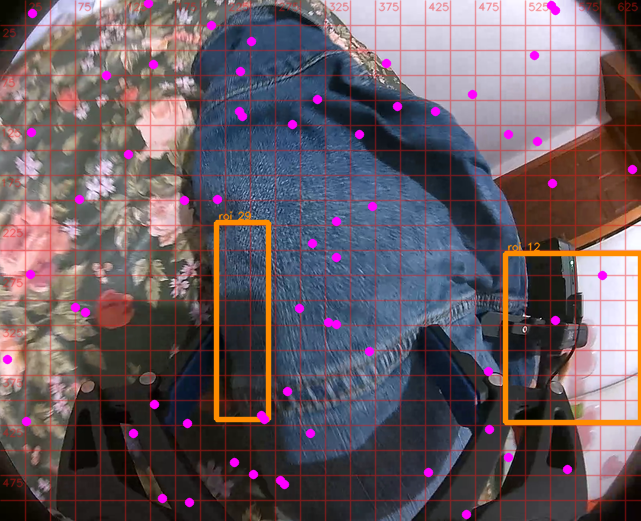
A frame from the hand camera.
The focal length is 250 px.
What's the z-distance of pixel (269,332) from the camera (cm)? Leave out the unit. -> 8.5
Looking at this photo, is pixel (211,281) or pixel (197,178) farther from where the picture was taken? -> pixel (211,281)
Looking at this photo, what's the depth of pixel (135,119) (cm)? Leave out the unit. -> 11.3
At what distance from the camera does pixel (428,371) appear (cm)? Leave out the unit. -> 9.5
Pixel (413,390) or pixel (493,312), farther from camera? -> pixel (493,312)
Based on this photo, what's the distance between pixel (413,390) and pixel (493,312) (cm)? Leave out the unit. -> 10.4
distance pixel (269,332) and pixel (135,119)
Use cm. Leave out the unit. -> 16.8
